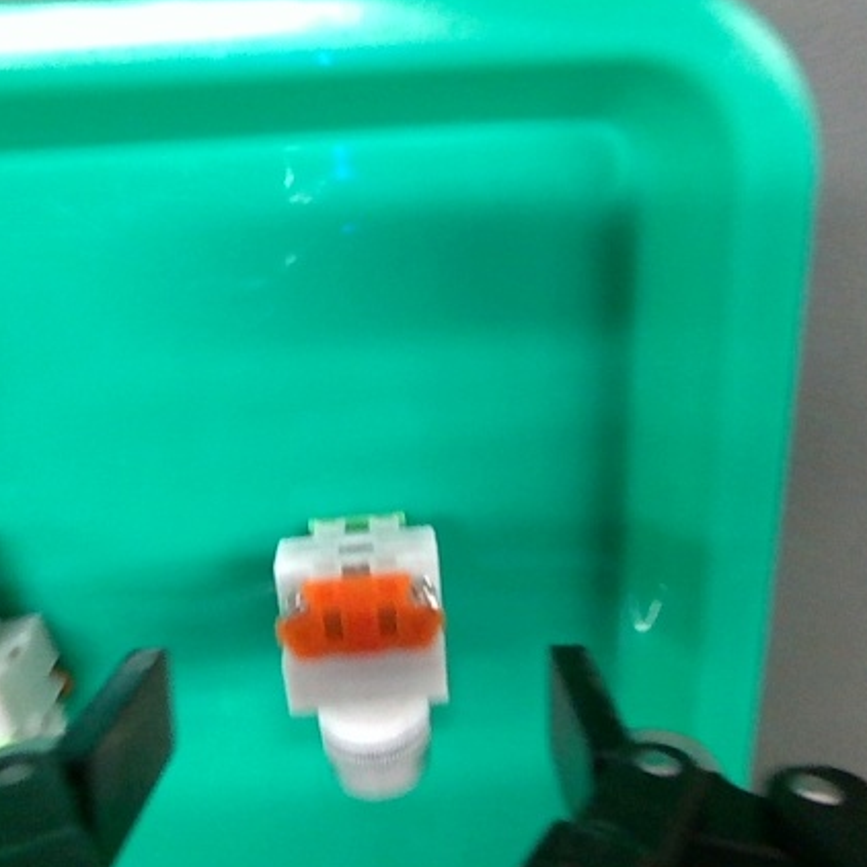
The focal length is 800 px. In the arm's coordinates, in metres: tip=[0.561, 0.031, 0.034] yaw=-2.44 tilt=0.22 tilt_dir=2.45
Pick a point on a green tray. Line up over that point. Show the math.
Green tray: at (116, 29)
Going straight down, the gripper lands at: (362, 663)
Error right in the picture ≈ -0.036 m
Error up in the picture ≈ 0.130 m
Picture right, in the arm's axes = (cos(yaw), sin(yaw)) = (cos(-2.44), sin(-2.44)) = (-0.764, -0.645)
Picture up, in the arm's axes = (-sin(yaw), cos(yaw)) = (0.645, -0.764)
Move = error right · picture right + error up · picture up = -0.036 · (-0.764, -0.645) + 0.130 · (0.645, -0.764) = (0.111, -0.076) m
Target = tip + move = (0.561, 0.031) + (0.111, -0.076) = (0.672, -0.045) m
Distance to move = √(0.111² + (-0.076)²) = 0.135 m
Already lined up (within 0.02 m)? 0.135 ≥ 0.02, so no
